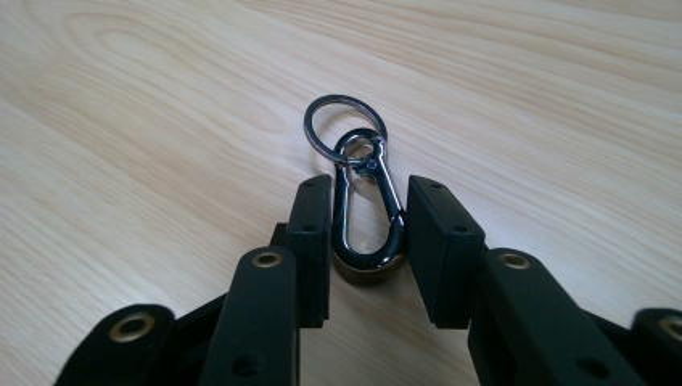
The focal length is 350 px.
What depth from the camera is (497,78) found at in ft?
0.440

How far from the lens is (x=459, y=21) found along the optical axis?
147 mm

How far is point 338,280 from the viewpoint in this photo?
0.102m

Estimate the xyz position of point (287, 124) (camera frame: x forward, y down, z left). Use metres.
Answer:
(0.131, -0.026, 0.020)

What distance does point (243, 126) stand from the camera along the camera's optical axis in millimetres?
132

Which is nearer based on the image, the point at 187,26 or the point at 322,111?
the point at 322,111

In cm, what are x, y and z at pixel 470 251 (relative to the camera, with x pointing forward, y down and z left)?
(7.2, 1.2, -2.7)

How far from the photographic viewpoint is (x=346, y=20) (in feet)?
0.496

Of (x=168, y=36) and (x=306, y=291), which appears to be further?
(x=168, y=36)

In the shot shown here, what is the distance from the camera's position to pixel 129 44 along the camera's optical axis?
15.2 cm

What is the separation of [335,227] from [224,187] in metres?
0.049

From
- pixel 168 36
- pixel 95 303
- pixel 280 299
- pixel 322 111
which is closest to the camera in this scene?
pixel 280 299

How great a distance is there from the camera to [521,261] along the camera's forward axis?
0.071 m

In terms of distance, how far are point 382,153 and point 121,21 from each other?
0.142 metres

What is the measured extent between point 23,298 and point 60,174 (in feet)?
0.145

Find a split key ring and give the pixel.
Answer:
[345, 127]

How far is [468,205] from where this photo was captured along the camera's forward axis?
114 millimetres

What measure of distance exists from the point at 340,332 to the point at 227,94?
0.099 meters

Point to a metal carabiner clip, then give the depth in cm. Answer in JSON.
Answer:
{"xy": [365, 217], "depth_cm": 10.1}
